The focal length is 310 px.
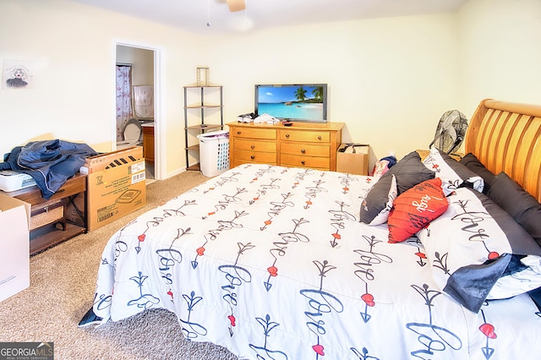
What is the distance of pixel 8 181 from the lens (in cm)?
236

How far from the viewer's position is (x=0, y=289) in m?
1.99

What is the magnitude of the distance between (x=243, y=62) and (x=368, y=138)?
7.62 ft

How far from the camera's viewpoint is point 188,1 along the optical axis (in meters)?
3.31

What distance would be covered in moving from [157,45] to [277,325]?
425 centimetres

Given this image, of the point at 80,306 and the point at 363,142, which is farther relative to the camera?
the point at 363,142

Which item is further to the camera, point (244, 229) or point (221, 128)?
point (221, 128)

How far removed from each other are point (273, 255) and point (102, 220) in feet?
7.85

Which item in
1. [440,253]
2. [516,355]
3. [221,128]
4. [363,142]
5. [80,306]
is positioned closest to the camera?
[516,355]

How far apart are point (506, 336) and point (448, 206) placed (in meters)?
0.63

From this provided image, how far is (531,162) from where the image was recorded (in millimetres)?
1410

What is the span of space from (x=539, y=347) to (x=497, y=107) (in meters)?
1.51

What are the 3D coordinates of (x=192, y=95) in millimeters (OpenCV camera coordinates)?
(-1305, -1418, 5141)

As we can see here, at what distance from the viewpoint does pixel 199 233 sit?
1.61 metres

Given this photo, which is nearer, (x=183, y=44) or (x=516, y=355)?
(x=516, y=355)

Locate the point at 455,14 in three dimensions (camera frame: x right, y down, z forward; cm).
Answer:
(227, -203, 379)

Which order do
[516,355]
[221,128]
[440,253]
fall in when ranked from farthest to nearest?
[221,128]
[440,253]
[516,355]

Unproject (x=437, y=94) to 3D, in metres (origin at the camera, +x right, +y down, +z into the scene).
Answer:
(2.19, -1.13, 4.05)

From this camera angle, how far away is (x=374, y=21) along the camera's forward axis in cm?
415

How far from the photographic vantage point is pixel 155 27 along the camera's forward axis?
426cm

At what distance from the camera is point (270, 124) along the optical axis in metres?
4.54

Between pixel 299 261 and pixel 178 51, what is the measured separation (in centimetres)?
438

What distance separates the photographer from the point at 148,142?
17.6 ft
